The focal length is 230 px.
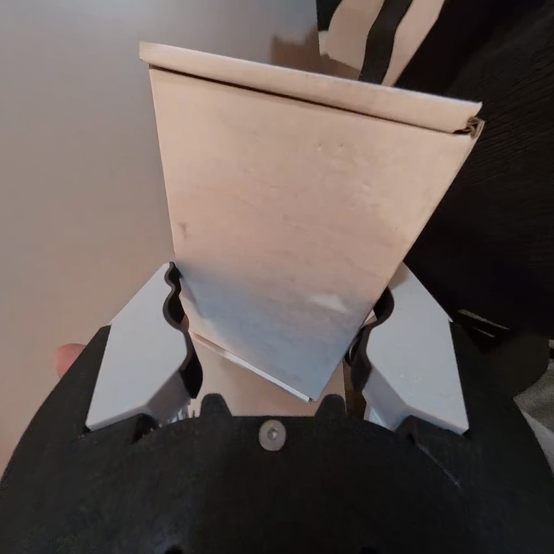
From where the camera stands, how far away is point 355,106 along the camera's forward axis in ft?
0.20

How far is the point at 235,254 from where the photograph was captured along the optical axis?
107mm

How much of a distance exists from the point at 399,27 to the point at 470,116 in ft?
0.26

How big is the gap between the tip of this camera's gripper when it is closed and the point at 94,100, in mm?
177

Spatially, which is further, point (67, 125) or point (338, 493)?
point (67, 125)

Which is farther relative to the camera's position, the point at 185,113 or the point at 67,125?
the point at 67,125

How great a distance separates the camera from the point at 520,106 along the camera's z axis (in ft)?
0.58

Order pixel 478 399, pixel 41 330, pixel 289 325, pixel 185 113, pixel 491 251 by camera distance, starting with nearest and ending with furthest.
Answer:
pixel 478 399
pixel 185 113
pixel 289 325
pixel 41 330
pixel 491 251

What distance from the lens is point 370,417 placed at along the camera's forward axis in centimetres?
7.3

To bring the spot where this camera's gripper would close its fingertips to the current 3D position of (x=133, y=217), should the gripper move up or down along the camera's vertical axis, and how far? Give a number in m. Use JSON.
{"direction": "up", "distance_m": 0.035}

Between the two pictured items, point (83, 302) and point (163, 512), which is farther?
point (83, 302)

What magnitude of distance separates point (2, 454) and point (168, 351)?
29.0cm

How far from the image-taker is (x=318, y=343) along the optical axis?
0.12 meters

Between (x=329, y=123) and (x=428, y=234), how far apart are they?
24.8 centimetres

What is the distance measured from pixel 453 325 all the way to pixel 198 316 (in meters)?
0.13

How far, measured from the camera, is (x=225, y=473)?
0.04 meters

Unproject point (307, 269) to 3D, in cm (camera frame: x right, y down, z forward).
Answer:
(1.3, -0.3, 9.5)

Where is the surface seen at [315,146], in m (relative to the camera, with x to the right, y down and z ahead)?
(0.012, -0.040, 0.071)

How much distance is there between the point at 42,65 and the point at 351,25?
0.670 ft

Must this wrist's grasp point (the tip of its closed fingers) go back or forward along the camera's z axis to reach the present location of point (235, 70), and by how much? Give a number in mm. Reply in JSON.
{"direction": "back", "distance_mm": 83}

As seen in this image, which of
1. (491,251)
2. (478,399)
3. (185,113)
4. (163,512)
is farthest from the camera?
(491,251)

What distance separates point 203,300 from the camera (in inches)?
5.31

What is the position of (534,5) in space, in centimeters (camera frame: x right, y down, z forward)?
(19.7, -20.9, 17.8)

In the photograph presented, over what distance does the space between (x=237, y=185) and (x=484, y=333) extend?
0.41 m

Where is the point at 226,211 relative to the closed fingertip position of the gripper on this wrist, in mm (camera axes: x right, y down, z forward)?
(-21, -13, -56)

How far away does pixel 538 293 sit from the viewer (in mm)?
222

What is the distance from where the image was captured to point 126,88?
17.3 cm
